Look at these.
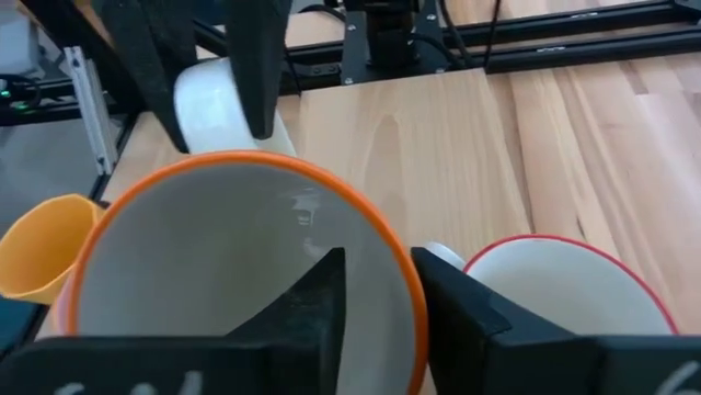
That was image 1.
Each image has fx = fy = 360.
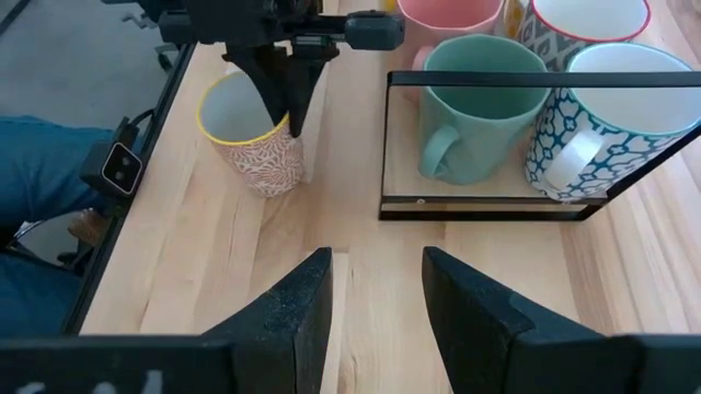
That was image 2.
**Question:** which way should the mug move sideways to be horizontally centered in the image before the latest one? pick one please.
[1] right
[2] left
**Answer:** [1] right

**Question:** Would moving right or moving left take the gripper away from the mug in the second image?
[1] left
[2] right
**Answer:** [1] left

